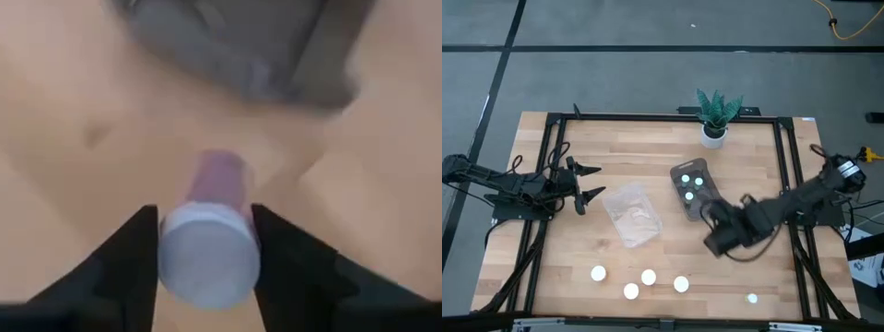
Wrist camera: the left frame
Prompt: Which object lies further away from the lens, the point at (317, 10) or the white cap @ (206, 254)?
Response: the point at (317, 10)

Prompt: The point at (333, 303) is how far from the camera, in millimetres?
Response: 63 mm

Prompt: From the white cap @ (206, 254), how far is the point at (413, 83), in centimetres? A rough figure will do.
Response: 27 cm

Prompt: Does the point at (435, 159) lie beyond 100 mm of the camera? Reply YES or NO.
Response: YES

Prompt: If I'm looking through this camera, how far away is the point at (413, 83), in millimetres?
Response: 298 mm

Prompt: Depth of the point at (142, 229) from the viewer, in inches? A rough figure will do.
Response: 3 in

